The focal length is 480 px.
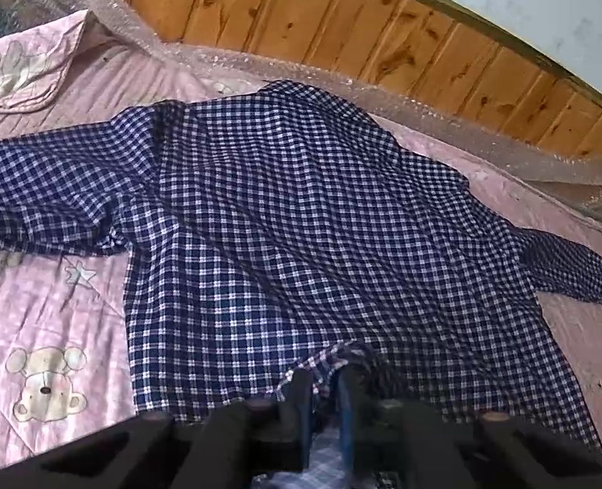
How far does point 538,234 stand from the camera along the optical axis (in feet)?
1.968

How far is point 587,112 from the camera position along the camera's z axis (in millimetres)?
700

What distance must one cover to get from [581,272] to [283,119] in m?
0.488

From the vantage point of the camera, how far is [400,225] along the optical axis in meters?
0.510

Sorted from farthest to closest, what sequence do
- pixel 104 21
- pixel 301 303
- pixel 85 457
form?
pixel 104 21 → pixel 301 303 → pixel 85 457

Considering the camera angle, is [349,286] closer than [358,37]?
Yes

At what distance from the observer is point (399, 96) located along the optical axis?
2.285 feet

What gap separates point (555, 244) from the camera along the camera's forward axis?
0.626m

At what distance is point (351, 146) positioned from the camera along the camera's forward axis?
22.57 inches

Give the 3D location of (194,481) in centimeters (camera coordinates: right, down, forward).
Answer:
(-1.8, 3.7, 6.7)

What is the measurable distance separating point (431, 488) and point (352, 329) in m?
0.329

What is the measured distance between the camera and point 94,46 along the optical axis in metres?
0.571

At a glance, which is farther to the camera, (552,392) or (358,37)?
(358,37)

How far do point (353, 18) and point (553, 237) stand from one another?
429mm

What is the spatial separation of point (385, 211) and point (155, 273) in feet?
0.874

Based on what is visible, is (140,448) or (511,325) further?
(511,325)

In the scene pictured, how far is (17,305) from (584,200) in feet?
3.007

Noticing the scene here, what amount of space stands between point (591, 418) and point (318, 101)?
503 mm

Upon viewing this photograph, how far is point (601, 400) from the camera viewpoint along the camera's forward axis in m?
0.464

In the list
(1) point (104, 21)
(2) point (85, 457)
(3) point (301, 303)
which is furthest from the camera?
(1) point (104, 21)

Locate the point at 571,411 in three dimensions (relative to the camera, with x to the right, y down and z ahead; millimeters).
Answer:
(282, 172, 415)

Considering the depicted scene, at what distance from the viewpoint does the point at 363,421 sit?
0.321ft

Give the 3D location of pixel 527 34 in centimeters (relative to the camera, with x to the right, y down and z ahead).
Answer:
(34.3, -33.2, 62.4)
